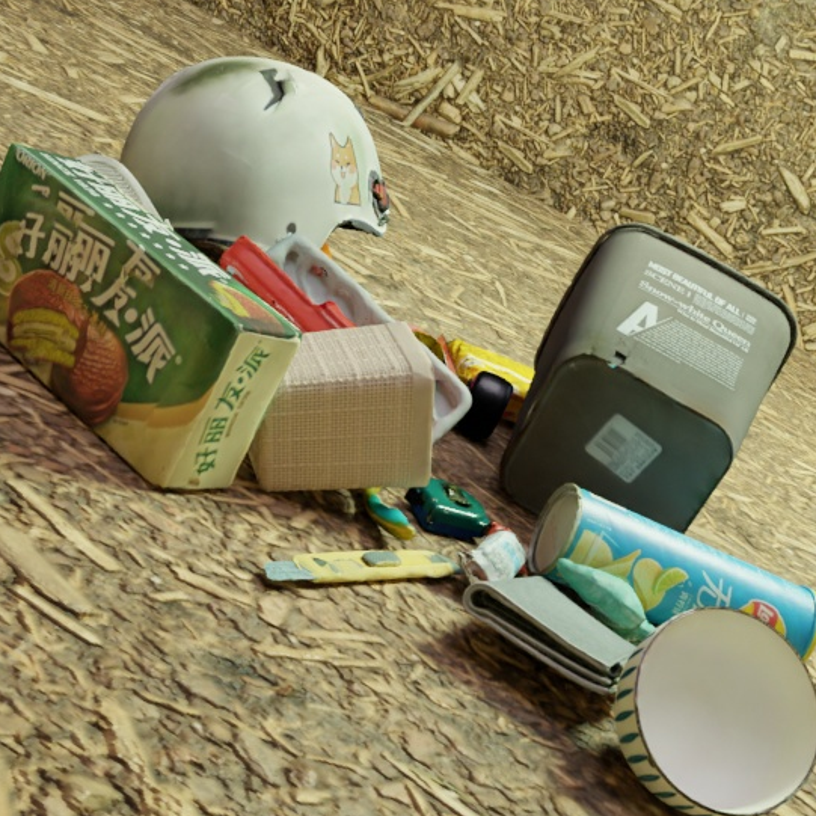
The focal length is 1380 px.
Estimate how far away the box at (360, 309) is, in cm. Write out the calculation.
Edge pixels: (240, 238), (460, 417)
Actual span across the view: about 21.2 cm
Span in pixels = sqrt((460 - 240)^2 + (417 - 238)^2) = 284 px
Depth = focal length * actual span / span in pixels = 1380 * 21.2 / 284 = 103.0 cm
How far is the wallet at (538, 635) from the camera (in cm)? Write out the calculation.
Edge pixels: (473, 581), (616, 677)
Actual span across the view: about 10.5 cm
Span in pixels = sqrt((616 - 473)^2 + (677 - 581)^2) = 172 px
Depth = focal length * actual span / span in pixels = 1380 * 10.5 / 172 = 84.2 cm
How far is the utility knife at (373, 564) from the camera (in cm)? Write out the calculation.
Edge pixels: (263, 571), (456, 563)
Actual span across the view: about 11.7 cm
Span in pixels = sqrt((456 - 263)^2 + (571 - 563)^2) = 193 px
Depth = focal length * actual span / span in pixels = 1380 * 11.7 / 193 = 83.7 cm
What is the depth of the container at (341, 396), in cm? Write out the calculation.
Edge pixels: (255, 434), (435, 434)
Actual span across the view: about 11.7 cm
Span in pixels = 435 - 255 = 180 px
Depth = focal length * actual span / span in pixels = 1380 * 11.7 / 180 = 89.7 cm
